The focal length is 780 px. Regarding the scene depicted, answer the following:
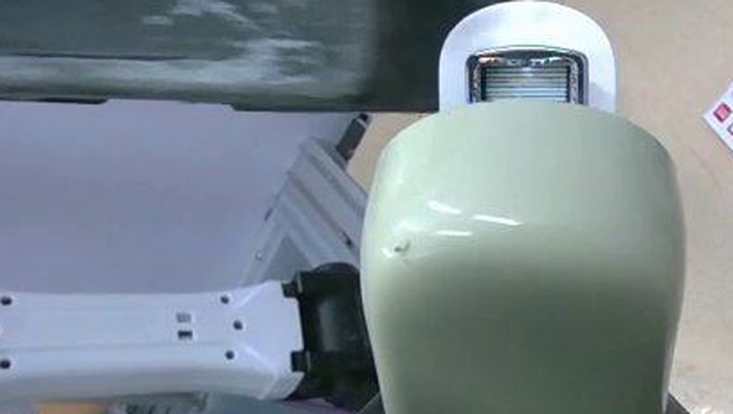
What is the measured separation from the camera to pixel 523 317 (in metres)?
0.06

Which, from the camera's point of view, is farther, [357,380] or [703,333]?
[357,380]

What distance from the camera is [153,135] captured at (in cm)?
74.1

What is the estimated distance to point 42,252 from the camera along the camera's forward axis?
0.75 meters

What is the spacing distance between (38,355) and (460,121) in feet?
1.37

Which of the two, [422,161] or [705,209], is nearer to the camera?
[422,161]

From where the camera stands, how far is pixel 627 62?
53.1 cm

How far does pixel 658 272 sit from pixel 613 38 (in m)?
0.53

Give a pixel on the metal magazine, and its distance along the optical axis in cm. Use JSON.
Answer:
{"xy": [530, 78], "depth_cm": 10.8}

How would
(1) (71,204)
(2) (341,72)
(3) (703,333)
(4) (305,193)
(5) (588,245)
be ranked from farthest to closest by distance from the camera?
1. (4) (305,193)
2. (1) (71,204)
3. (3) (703,333)
4. (2) (341,72)
5. (5) (588,245)

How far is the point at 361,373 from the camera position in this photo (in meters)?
0.49

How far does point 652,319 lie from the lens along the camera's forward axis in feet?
0.20

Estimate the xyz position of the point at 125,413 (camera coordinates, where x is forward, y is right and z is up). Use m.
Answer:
(0.909, -0.257, -0.226)

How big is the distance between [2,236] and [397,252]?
72.8 centimetres

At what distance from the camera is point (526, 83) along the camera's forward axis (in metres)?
0.11

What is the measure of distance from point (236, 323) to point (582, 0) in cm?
33.7

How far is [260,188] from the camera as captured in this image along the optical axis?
2.679 feet

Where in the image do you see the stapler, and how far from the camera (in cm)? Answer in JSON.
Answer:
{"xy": [517, 299], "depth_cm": 6.0}

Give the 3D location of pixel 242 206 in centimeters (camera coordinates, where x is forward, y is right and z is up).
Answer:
(81.7, -11.7, -0.1)
